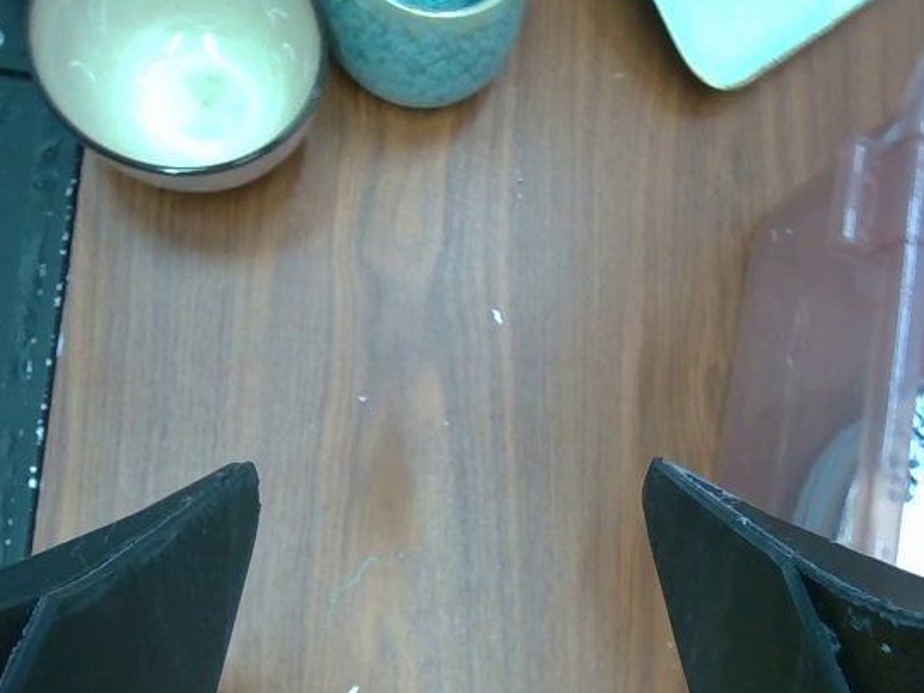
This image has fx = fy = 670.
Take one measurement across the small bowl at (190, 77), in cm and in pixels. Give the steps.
Real span ≈ 12.3 cm
Opposite edges: (38, 83), (323, 83)
Span in pixels = 323 − 38 = 285 px
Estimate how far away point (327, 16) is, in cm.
33.1
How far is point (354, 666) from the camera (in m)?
0.345
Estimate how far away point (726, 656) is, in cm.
10.5
